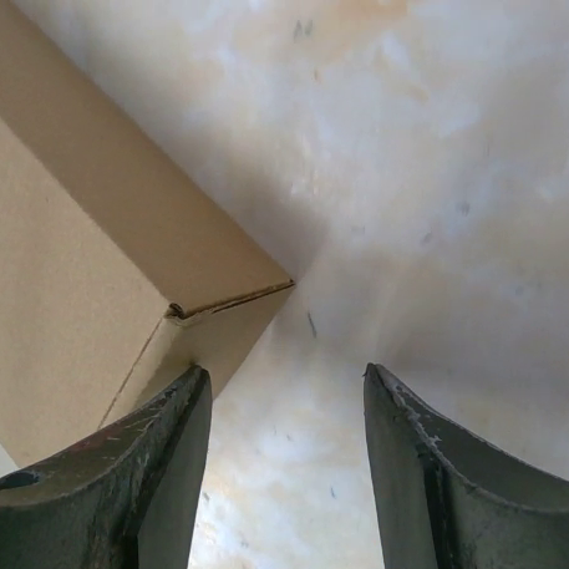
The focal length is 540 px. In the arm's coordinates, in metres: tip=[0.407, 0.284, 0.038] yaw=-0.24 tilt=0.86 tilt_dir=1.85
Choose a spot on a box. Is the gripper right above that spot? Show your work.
Box: pixel (75, 279)
Going straight down, the gripper lands at: (317, 362)
Offset right in the image ≈ -0.042 m
Offset up in the image ≈ 0.028 m
Image right, in the arm's axes = (cos(yaw), sin(yaw)) = (cos(-0.24), sin(-0.24)) = (0.971, -0.238)
Image up, in the arm's axes = (-sin(yaw), cos(yaw)) = (0.238, 0.971)
Move = offset right · image right + offset up · image up = -0.042 · (0.971, -0.238) + 0.028 · (0.238, 0.971) = (-0.034, 0.037) m
Target = tip + move = (0.407, 0.284) + (-0.034, 0.037) = (0.373, 0.321) m
Length of the move = √((-0.034)² + 0.037²) = 0.050 m
Lined up (within 0.02 m)? 0.050 ≥ 0.02, so no
